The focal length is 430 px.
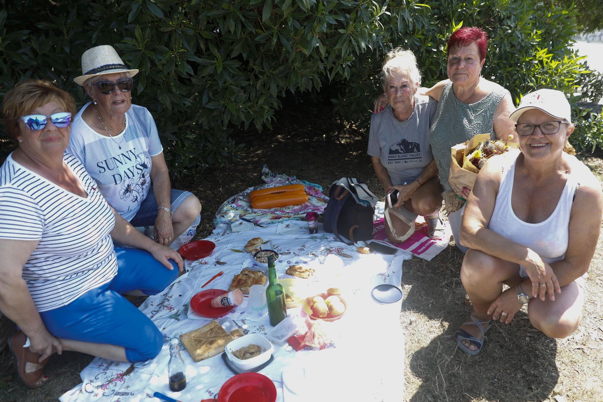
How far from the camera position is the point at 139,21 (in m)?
3.63

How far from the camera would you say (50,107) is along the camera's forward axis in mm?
2529

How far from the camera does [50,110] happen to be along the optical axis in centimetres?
252

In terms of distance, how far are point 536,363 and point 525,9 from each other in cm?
419

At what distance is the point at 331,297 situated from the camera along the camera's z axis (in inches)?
126

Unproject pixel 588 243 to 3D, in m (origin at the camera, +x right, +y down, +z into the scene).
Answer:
(1.67, 0.25, 2.46)

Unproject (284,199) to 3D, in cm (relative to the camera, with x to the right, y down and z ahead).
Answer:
(-18, -2, 493)

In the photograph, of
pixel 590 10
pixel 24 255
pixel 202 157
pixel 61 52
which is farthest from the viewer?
pixel 590 10

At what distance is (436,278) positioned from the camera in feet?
12.1

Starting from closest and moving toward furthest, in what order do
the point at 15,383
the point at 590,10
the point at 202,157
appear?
the point at 15,383 → the point at 202,157 → the point at 590,10

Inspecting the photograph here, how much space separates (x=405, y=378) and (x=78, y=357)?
2.19 meters

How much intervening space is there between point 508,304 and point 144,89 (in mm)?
3501

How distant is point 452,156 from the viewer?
3275 mm

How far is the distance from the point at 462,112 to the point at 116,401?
3.27m

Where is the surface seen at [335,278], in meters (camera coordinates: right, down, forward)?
(0.29, 0.64, 3.60)

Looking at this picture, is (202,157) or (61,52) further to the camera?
(202,157)

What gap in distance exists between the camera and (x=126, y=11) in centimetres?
364

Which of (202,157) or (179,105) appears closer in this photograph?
(179,105)

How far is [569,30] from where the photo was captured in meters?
5.18

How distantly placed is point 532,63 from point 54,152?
491 centimetres

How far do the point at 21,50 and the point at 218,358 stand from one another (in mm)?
3022

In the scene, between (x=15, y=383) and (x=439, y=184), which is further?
(x=439, y=184)

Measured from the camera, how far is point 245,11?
3711 mm
